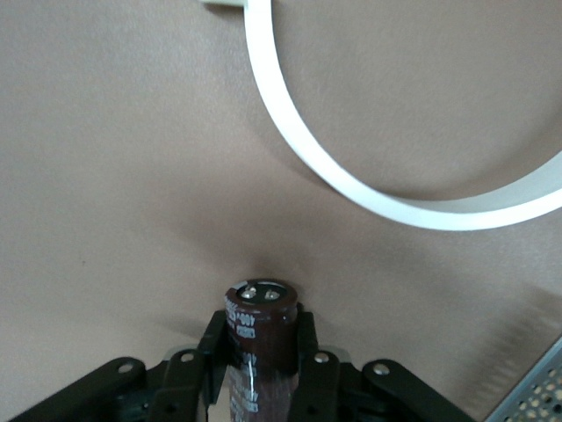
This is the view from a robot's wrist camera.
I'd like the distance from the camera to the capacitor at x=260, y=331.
13.1 centimeters
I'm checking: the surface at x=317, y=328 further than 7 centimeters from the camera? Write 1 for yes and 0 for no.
1
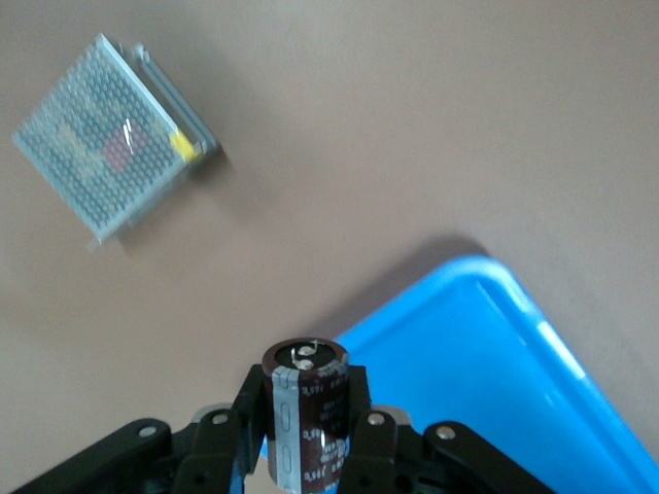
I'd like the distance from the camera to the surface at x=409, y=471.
10.6 centimeters
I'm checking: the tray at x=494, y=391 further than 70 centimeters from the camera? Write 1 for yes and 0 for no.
0
